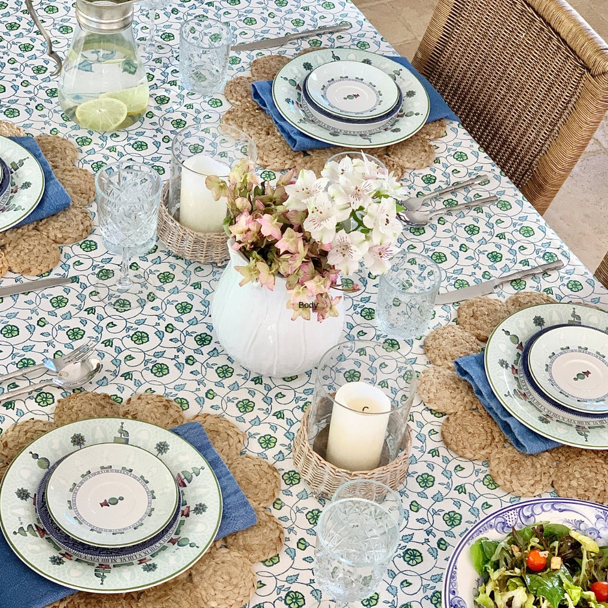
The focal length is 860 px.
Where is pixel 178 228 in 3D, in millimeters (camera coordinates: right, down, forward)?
(-202, -122, 1379)

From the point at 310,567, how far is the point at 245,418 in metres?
0.24

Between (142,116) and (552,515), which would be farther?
(142,116)

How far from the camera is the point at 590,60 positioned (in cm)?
165

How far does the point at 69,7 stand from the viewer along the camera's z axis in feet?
6.01

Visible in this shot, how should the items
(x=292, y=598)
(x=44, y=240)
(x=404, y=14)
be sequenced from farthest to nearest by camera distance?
(x=404, y=14)
(x=44, y=240)
(x=292, y=598)

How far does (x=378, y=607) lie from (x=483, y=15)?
136 centimetres

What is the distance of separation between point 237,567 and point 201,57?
1.02 m

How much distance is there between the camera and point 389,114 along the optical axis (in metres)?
1.63

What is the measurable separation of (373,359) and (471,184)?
23.1 inches

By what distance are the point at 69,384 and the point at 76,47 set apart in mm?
623

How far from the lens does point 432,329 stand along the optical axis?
136cm

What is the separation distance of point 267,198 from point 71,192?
488 mm

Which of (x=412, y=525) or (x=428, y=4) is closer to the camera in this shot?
(x=412, y=525)

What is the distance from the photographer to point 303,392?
1262 mm

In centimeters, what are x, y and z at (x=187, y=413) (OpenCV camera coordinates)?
(-16, 15, 120)

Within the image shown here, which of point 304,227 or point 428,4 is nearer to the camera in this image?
point 304,227

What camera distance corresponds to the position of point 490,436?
1224mm

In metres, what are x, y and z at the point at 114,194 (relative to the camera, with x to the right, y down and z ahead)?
(-0.28, -0.16, 1.29)

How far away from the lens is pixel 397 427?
1116 millimetres

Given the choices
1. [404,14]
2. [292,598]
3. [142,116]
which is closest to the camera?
[292,598]

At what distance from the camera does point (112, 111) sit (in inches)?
61.5

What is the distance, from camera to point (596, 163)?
3.41 m
